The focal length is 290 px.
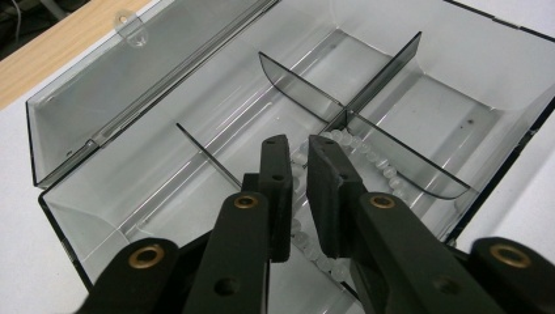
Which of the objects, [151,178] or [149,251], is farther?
[151,178]

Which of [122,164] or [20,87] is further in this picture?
[20,87]

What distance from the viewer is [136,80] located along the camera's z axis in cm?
19.4

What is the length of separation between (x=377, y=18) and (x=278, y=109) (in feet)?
0.25

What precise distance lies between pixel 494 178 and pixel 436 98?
78mm

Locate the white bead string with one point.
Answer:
(376,162)

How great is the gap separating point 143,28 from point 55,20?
1490mm

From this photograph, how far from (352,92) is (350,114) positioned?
3.8cm

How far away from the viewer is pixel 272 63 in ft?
0.49

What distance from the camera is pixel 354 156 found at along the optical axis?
0.444ft

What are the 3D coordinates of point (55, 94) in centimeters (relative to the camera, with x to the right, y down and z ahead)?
(-15.6, -4.4, 19.8)

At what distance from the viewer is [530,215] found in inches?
4.77

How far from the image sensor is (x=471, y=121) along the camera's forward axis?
14.4 cm

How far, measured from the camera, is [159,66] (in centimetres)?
19.7

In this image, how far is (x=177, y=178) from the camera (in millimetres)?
155

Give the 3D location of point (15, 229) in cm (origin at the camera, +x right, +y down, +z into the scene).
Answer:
(-14.8, 4.1, 15.9)

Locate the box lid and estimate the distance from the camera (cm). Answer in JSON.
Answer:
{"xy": [98, 111], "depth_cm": 18.5}

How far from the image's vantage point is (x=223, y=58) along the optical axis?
0.506 ft

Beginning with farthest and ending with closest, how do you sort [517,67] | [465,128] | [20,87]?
[20,87] → [465,128] → [517,67]
